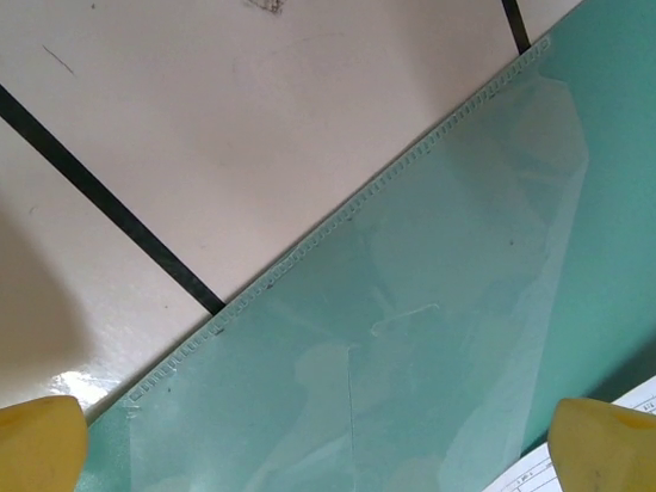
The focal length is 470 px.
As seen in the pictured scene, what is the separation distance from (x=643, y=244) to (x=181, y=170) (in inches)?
6.43

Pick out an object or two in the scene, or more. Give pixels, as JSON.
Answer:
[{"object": "clear plastic sleeve", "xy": [432, 318]}]

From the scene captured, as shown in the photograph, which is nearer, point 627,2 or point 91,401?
point 91,401

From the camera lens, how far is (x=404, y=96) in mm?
112

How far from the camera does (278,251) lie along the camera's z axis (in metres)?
0.113

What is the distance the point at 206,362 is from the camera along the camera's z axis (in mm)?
116

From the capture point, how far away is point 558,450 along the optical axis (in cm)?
9.2

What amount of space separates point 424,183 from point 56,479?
103mm

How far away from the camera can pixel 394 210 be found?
12.3 centimetres

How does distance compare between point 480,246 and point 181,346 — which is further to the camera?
point 480,246

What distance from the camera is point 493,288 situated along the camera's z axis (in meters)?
0.149

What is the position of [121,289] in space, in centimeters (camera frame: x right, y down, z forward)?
(-4.5, 0.9, 10.1)

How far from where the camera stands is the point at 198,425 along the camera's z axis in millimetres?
122

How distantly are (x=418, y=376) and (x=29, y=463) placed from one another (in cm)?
10.8

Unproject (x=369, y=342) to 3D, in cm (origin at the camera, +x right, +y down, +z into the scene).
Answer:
(1.2, 2.8, 13.6)

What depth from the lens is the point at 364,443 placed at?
151mm

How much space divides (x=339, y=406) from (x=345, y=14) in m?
0.105

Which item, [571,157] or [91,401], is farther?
[571,157]
